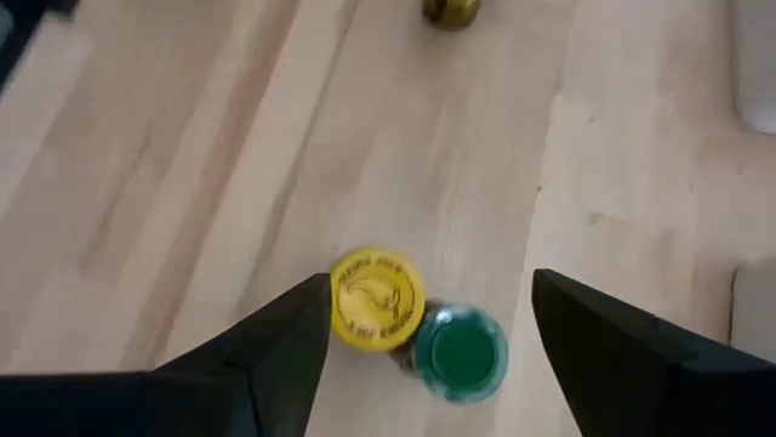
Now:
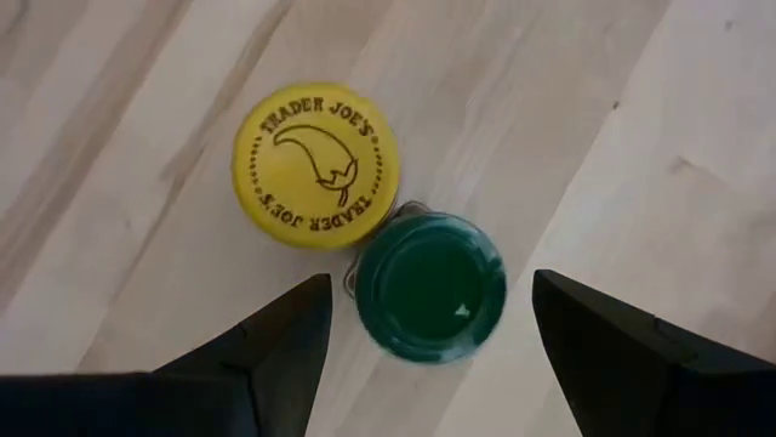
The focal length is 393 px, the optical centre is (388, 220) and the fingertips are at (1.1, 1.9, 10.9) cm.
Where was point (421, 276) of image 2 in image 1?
[455, 348]
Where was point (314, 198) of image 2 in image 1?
[378, 318]
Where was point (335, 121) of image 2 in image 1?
[379, 269]
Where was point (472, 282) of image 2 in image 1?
[485, 345]
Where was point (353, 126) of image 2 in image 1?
[391, 269]
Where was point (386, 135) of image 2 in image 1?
[410, 268]
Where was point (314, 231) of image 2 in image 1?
[383, 338]
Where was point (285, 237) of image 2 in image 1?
[367, 346]
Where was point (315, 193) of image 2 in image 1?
[378, 315]
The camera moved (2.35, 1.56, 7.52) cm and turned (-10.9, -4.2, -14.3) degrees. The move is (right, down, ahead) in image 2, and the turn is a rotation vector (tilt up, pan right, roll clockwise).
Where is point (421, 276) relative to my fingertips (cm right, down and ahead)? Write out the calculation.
In image 1: (455, 348)
Lens distortion: small
With the camera's turn undone = (455, 348) rotated by (10.9, 4.2, 14.3) degrees = (457, 286)
Parallax in x = 457 - 421 = 36 px
Pixels from centre = 457 - 388 = 69 px
Depth = (focal length × move right - pixels from centre × move ahead) / parallax = (393 × 2.35 - 69 × 7.52) / 36 = (923.55 - 518.88) / 36 = 404.67 / 36 = 11.2 cm
Right of the camera = (x - centre x) × depth / focal length = (421 - 388) × 11.2 / 393 = 0.9 cm
Down from the camera = (y - centre y) × depth / focal length = (276 - 220) × 11.2 / 393 = 1.6 cm
Offset = (right, down, depth) - fingertips = (0.9, 1.6, 11.2) - (1.1, 1.9, 10.9) = (-0.2, -0.3, 0.3) cm
Would the fingertips close on that exact spot? yes
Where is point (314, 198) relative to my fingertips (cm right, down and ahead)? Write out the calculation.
In image 1: (378, 318)
Lens distortion: small
With the camera's turn undone = (378, 318) rotated by (10.9, 4.2, 14.3) degrees = (392, 240)
Parallax in x = 392 - 314 = 78 px
Pixels from centre = 392 - 388 = 4 px
Depth = (focal length × move right - pixels from centre × move ahead) / parallax = (393 × 2.35 - 4 × 7.52) / 78 = (923.55 - 30.08) / 78 = 893.47 / 78 = 11.5 cm
Right of the camera = (x - centre x) × depth / focal length = (314 - 388) × 11.5 / 393 = -2.2 cm
Down from the camera = (y - centre y) × depth / focal length = (198 - 220) × 11.5 / 393 = -0.6 cm
Offset = (right, down, depth) - fingertips = (-2.2, -0.6, 11.5) - (1.1, 1.9, 10.9) = (-3.3, -2.5, 0.6) cm
Would the fingertips close on that exact spot? no
